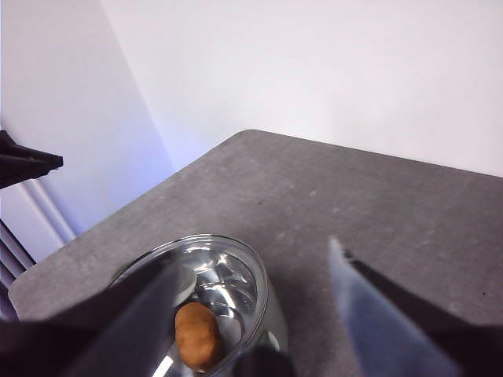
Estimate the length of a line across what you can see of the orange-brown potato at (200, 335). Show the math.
Real size ≈ 5.4 cm
Edges: (175, 341), (218, 332)
Size in pixels = √((218 − 175)² + (341 − 332)²) = 44 px
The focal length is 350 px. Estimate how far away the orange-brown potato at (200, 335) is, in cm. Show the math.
Depth = focal length × real size / size in pixels = 350 × 5.4 / 44 = 43.0 cm
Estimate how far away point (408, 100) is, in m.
0.729
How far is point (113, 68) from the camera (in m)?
1.403
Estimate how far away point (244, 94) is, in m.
1.072
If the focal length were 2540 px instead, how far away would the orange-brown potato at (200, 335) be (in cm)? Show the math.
Depth = focal length × real size / size in pixels = 2540 × 5.4 / 44 = 311.7 cm
